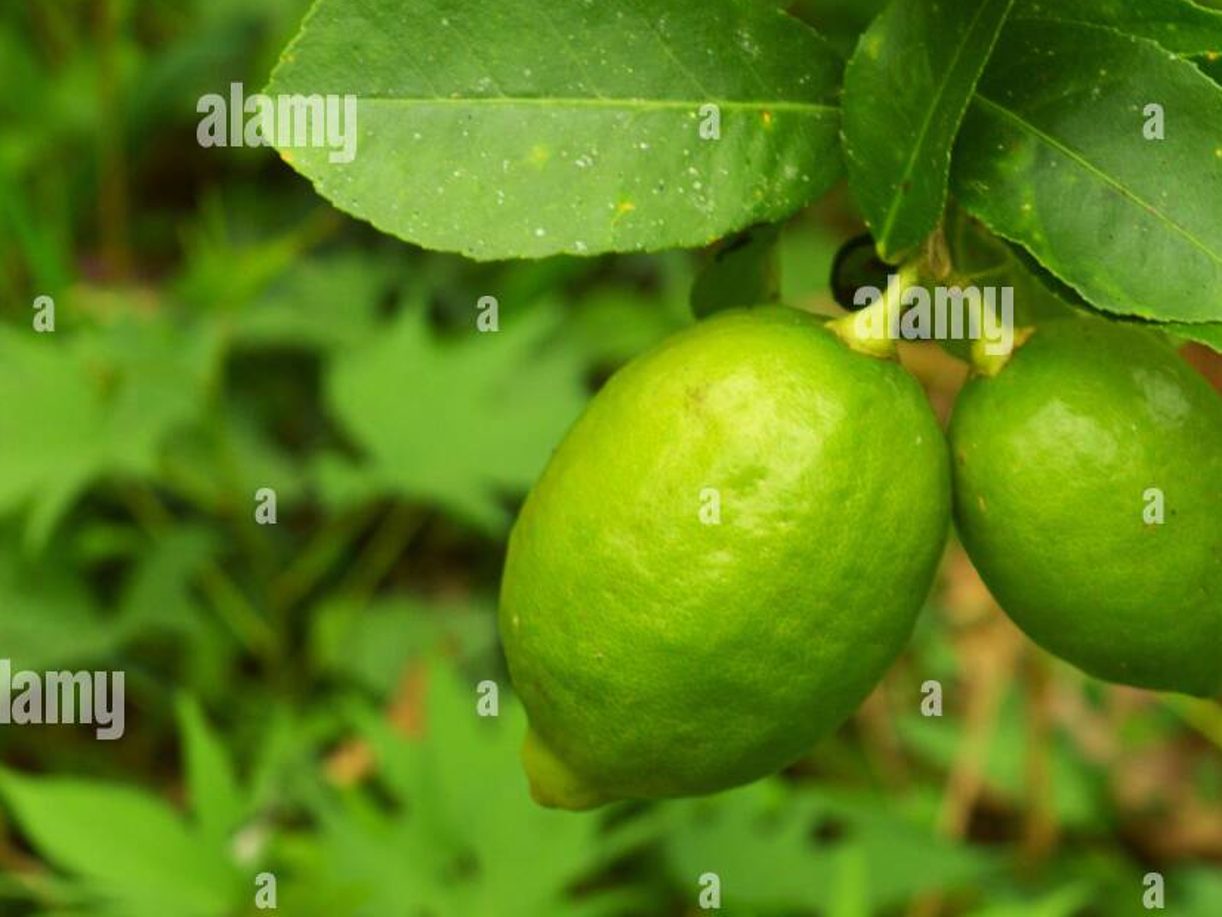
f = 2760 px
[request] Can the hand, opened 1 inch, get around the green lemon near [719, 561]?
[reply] No
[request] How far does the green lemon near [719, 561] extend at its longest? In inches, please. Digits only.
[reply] 3.4
